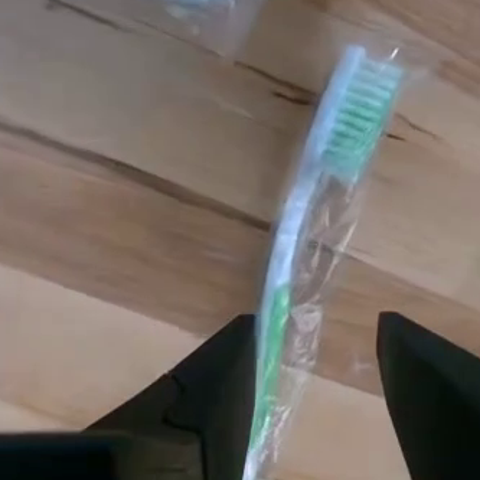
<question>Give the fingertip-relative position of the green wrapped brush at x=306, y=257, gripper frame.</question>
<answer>Go 3mm left, 4mm up and 36mm forward.</answer>
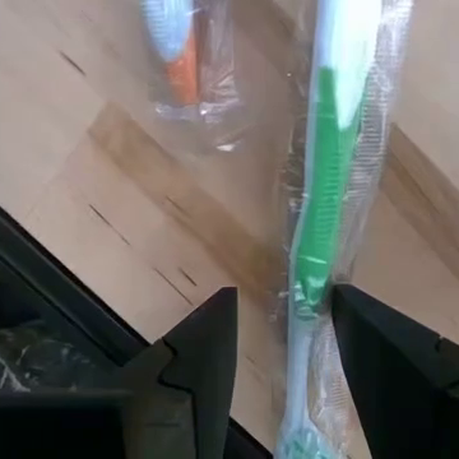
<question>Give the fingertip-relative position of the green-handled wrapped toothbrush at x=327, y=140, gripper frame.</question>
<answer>Go 5mm right, 43mm up and 9mm back.</answer>
